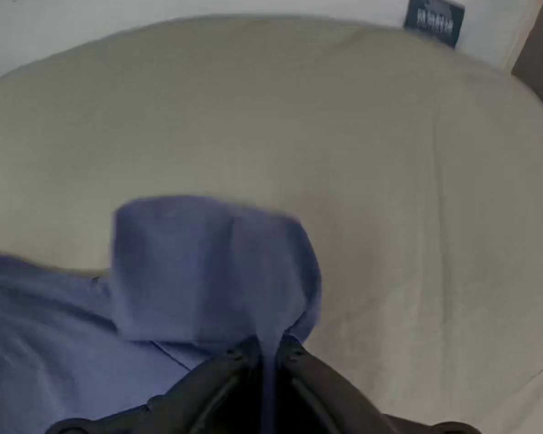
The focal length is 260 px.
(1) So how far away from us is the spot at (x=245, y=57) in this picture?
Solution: About 0.354 meters.
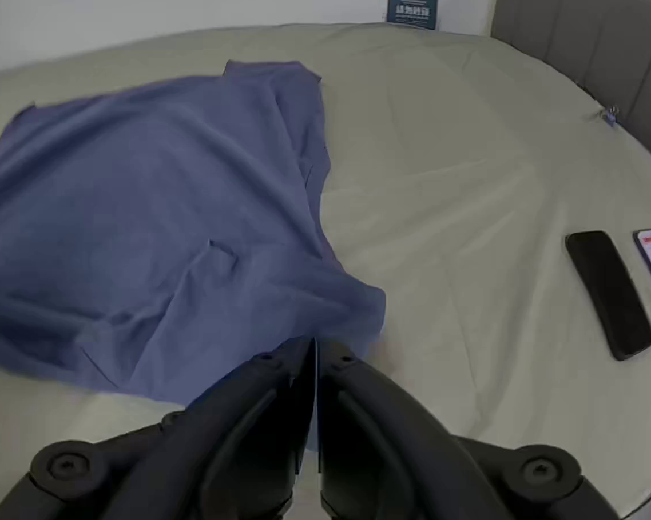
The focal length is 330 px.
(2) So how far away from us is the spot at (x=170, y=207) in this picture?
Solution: About 0.286 meters.
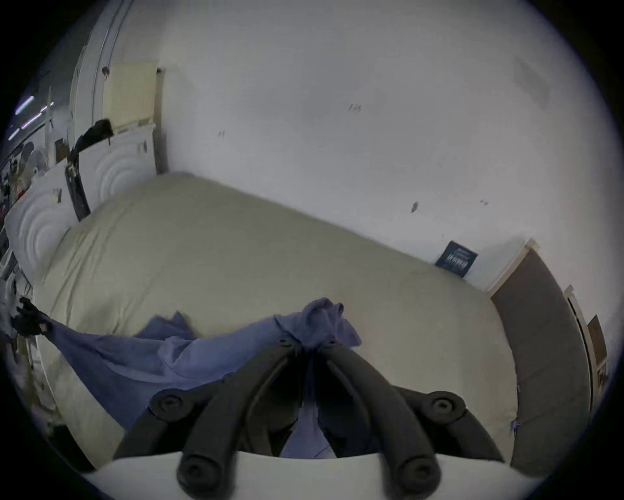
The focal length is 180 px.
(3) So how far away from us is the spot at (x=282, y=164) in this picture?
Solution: About 0.746 meters.
